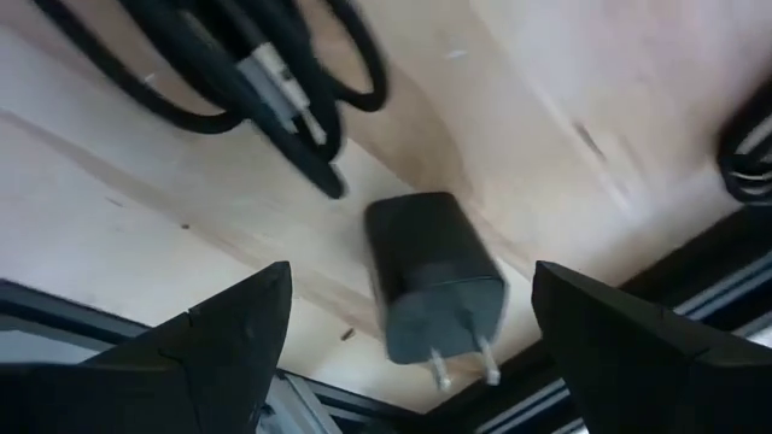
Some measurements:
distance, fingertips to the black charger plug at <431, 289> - 0.6 in
